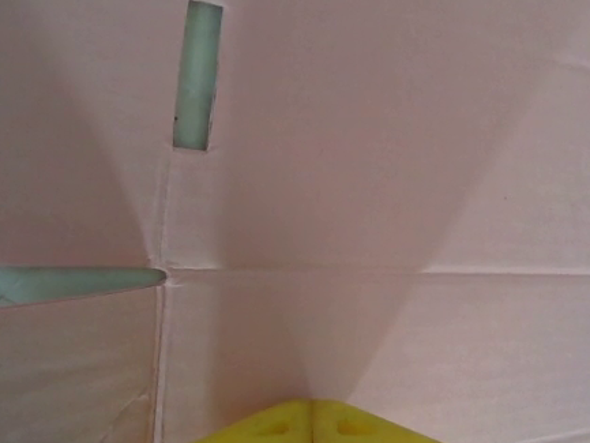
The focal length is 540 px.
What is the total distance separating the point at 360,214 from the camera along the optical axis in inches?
3.58

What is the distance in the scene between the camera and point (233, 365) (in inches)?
3.42

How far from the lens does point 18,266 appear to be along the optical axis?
0.071m

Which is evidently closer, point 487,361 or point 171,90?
point 171,90

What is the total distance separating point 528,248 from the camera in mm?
109

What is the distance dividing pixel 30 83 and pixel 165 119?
17 mm

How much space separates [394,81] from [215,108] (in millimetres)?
31

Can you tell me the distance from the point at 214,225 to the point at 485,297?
58 mm

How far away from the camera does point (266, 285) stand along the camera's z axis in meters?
0.086

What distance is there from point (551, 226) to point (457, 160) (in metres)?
0.030

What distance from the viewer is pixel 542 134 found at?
10.4 centimetres

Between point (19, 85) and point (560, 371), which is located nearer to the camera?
point (19, 85)

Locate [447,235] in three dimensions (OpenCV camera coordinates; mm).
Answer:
(29, 3, 99)

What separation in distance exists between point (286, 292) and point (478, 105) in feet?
0.159

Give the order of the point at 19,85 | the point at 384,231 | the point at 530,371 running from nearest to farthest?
the point at 19,85 < the point at 384,231 < the point at 530,371

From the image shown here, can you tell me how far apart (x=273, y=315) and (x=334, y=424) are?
0.020m

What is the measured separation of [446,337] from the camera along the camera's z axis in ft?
0.343

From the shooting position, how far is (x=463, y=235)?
10.1 cm

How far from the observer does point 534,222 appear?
108 mm

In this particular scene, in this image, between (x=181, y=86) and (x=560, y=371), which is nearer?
(x=181, y=86)

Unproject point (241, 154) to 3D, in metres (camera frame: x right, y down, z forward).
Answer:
(-0.008, -0.010, 0.080)

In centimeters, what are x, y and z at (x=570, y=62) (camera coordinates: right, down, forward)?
(5.4, -3.1, 10.4)

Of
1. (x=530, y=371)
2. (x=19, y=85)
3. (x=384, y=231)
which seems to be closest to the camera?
(x=19, y=85)
